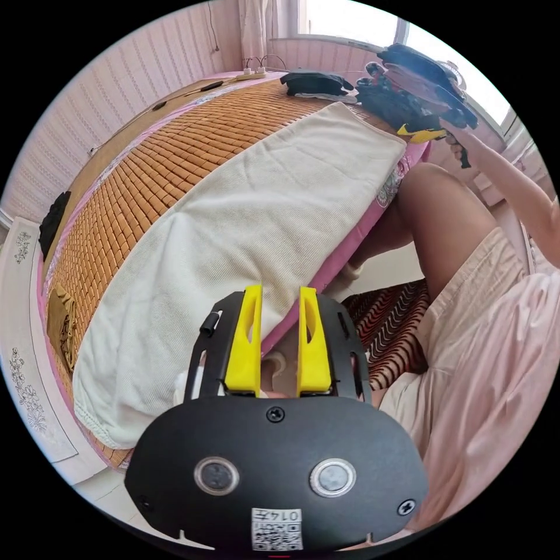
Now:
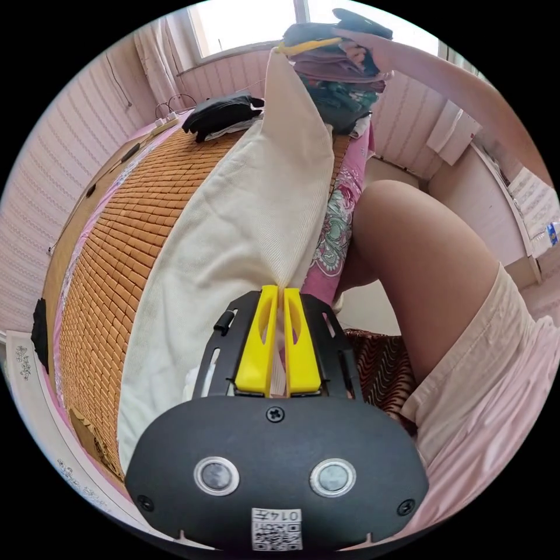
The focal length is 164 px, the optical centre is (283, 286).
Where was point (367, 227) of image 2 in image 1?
[410, 186]
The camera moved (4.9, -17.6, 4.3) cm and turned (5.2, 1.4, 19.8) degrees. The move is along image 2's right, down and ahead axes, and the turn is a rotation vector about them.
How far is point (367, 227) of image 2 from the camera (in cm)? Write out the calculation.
Match in image 1: (410, 186)
Lens distortion: too large to triangulate
Depth ≈ 23.2 cm
